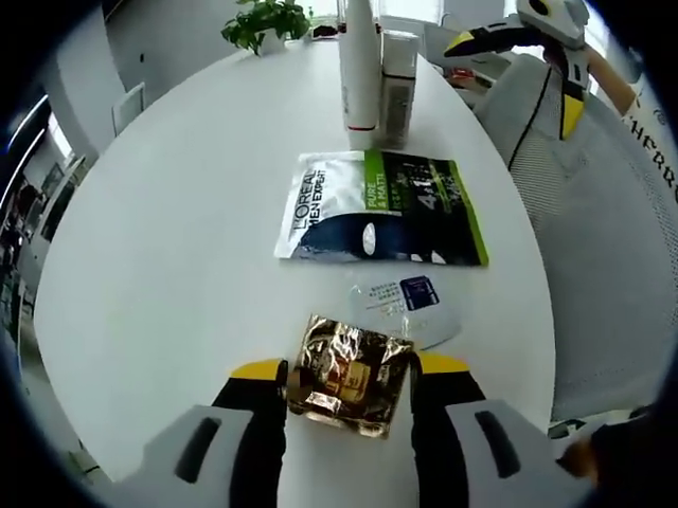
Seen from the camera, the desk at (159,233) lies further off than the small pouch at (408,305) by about 0.038 meters.
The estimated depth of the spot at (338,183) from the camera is 0.181 meters.
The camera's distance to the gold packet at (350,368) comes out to 0.113 meters.
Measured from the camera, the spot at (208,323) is 0.130 meters away.
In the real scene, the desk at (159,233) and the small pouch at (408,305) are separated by 0.238 meters, point to point.
